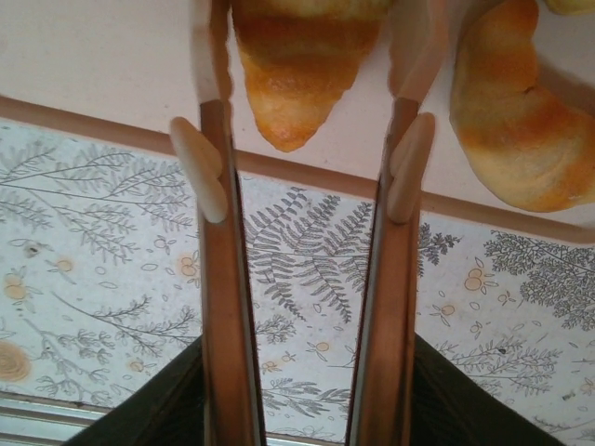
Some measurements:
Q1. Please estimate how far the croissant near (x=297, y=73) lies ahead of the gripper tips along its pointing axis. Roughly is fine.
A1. Approximately 0.07 m.

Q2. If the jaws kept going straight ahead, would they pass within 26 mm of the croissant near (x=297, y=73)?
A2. No.

